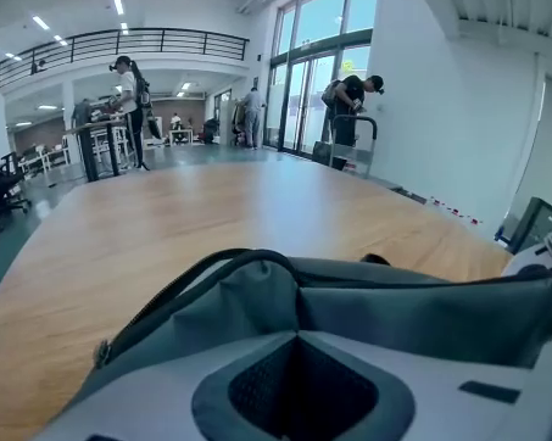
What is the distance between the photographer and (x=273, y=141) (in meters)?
5.154

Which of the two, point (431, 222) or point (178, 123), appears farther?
point (178, 123)

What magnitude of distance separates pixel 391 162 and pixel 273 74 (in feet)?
14.370

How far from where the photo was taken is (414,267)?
22.0 cm

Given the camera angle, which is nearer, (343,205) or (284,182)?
(343,205)

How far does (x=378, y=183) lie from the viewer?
2.199 metres

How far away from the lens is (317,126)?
150.57 inches

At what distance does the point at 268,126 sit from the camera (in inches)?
205.02

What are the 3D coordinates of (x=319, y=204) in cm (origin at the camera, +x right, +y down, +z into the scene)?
(9.8, -3.8, 40.6)

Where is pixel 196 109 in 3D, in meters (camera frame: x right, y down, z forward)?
(-2.990, -4.190, 6.208)

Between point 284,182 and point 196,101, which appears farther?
point 196,101

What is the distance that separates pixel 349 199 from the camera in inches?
18.04

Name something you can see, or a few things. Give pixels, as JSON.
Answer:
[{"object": "carry handle", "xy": [180, 280]}, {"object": "balcony railing", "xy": [138, 42]}]

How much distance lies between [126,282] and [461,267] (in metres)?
0.494

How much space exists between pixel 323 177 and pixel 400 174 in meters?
2.332

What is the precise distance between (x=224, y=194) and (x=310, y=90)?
4.531m

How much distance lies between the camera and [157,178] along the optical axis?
20.02 inches

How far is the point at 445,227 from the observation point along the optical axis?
0.370m
